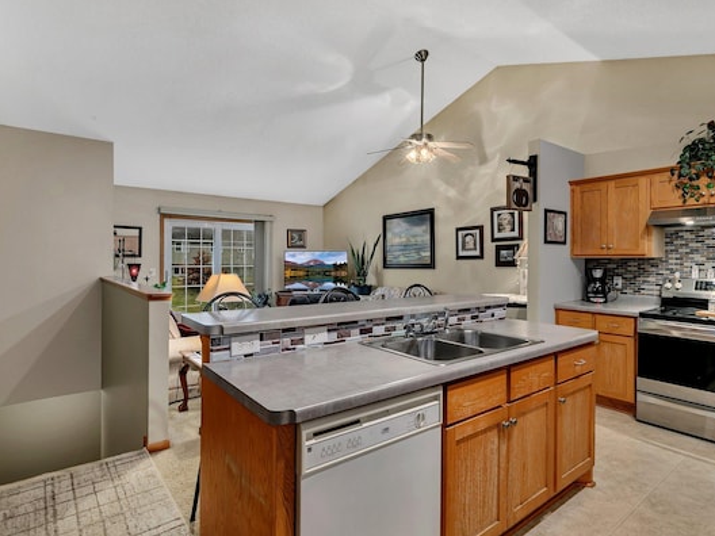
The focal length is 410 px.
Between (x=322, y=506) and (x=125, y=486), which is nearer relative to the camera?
(x=322, y=506)

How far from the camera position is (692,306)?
142 inches

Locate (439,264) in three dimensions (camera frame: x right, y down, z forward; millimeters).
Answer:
(1178, -50, 5884)

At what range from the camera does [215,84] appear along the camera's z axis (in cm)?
416

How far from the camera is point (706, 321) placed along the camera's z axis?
3019mm

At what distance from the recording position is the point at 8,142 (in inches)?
160

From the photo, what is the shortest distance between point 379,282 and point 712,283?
4.34 m

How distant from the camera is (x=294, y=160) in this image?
6094mm

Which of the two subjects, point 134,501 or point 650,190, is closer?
point 134,501

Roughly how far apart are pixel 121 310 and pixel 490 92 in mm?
4849

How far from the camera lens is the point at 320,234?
8034 millimetres

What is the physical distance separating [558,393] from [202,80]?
160 inches

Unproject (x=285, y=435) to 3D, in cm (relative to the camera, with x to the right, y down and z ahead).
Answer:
(-21, 48, 121)

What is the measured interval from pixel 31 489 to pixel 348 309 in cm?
213

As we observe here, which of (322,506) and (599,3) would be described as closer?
(322,506)

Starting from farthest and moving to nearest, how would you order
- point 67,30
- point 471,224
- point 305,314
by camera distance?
1. point 471,224
2. point 67,30
3. point 305,314

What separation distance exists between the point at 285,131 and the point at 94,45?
2302 millimetres

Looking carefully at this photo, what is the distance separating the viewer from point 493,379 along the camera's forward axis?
5.77 ft

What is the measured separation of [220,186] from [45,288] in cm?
287

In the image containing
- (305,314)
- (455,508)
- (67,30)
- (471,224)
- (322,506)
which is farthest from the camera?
(471,224)

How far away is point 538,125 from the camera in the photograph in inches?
185

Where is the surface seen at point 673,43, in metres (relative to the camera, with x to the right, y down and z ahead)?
(2.66, -1.88, 3.38)

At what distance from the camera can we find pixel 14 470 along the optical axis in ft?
14.4
